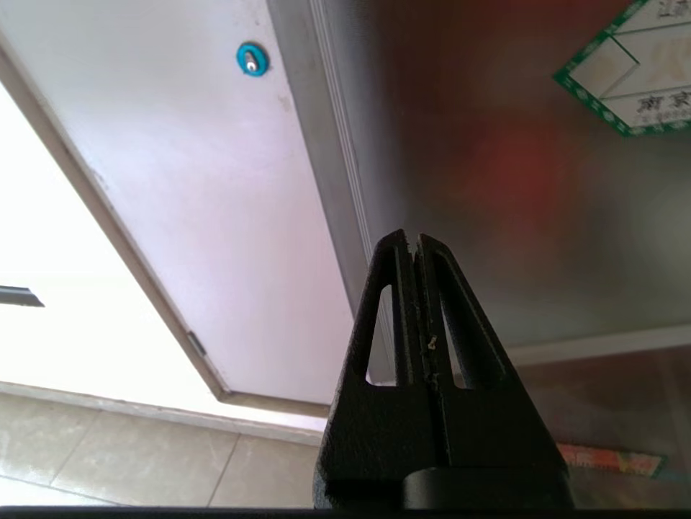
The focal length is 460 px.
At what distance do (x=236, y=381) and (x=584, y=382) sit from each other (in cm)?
105.1

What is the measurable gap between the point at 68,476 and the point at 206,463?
496 millimetres

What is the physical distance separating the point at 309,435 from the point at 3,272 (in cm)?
106.9

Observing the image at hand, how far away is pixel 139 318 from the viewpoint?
129.5 cm

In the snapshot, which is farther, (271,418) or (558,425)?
(271,418)

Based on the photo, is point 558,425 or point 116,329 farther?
point 116,329

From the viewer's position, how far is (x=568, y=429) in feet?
2.60

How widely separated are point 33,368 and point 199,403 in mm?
694

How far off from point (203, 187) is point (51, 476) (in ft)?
4.38

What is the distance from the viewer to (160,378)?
1.51m

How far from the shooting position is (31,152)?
974 millimetres

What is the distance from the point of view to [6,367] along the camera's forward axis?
182.2 centimetres

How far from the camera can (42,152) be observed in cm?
96.6

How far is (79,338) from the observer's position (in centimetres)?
148.2

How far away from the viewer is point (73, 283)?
126.5 cm

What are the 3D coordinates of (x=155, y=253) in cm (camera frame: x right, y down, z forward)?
(-44.6, -1.5, 112.8)

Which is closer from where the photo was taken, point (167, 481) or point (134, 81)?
point (134, 81)

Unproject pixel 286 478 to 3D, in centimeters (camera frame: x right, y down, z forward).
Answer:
(-18.4, 67.9, 146.3)

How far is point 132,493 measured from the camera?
1.53 meters

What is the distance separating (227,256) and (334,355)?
37.8cm

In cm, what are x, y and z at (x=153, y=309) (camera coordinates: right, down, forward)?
(-49.9, 13.0, 124.6)
